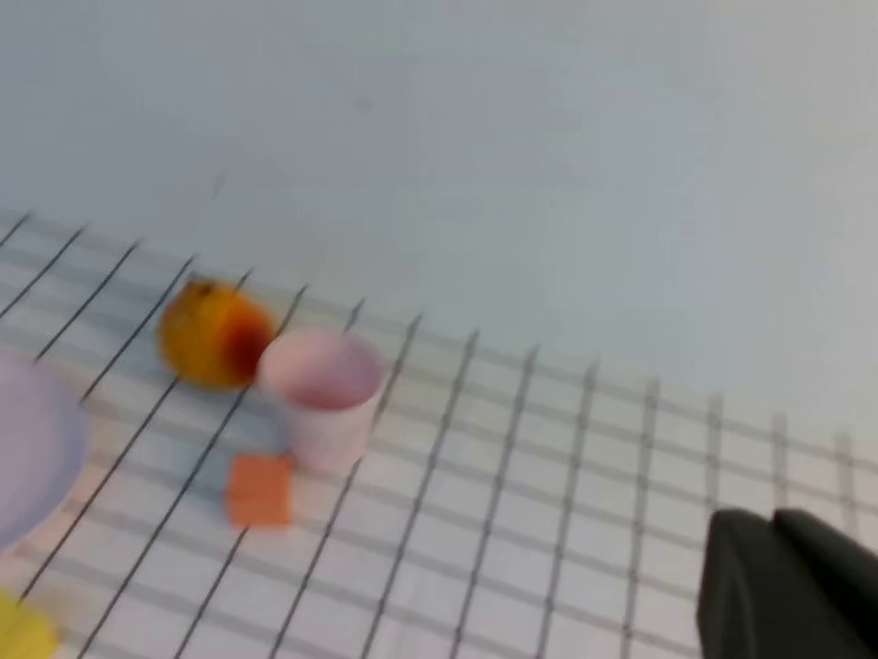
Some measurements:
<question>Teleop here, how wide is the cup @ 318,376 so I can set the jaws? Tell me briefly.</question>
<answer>The width of the cup @ 318,376 is 7.6 cm.</answer>
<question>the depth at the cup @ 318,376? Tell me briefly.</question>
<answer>Relative to the camera, the cup @ 318,376 sits at a depth of 58.0 cm.</answer>
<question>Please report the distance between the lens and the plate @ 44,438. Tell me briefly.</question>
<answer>In camera coordinates, the plate @ 44,438 has a depth of 56.0 cm.</answer>
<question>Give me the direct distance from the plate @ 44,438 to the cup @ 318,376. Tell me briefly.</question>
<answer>The estimated distance from the cup @ 318,376 to the plate @ 44,438 is 18.6 cm.</answer>
